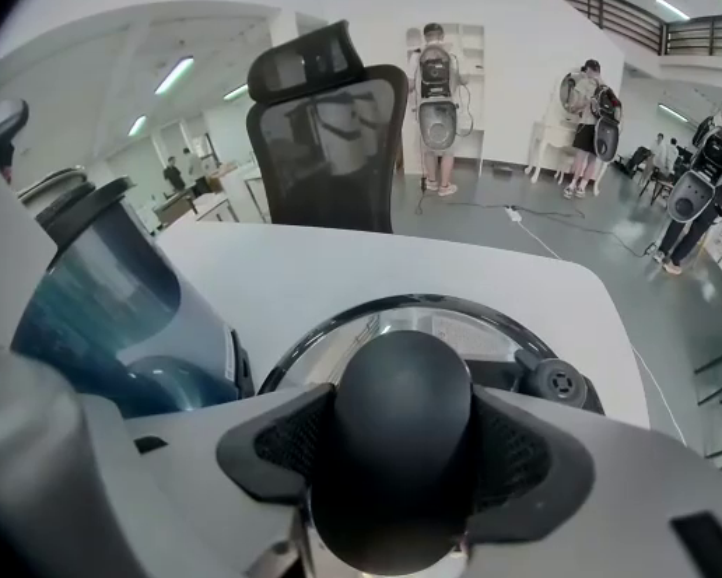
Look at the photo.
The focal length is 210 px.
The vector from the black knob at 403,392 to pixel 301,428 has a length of 5 cm.
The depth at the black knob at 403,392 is 9 cm.
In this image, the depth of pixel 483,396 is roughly 8 cm.
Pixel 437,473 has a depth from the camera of 7 cm.
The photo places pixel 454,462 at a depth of 8 cm.
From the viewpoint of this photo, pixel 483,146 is 209 cm away.
